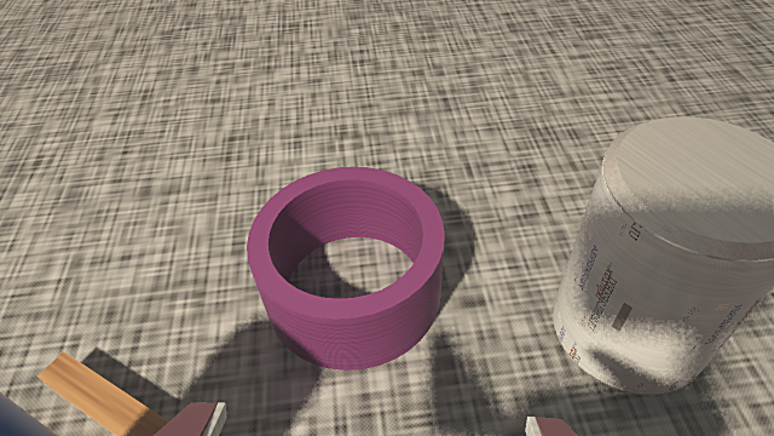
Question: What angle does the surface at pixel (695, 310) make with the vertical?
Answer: Approximately 0 deg.

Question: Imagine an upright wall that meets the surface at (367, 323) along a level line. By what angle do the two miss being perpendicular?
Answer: Approximately 90 deg.

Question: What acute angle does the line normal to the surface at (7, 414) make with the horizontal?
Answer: Approximately 0 deg.

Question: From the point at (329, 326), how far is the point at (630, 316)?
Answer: Approximately 12.5 centimeters.

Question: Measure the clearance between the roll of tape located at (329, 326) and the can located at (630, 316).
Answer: Approximately 5.9 centimeters.

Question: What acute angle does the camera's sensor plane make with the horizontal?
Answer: Approximately 42 deg.

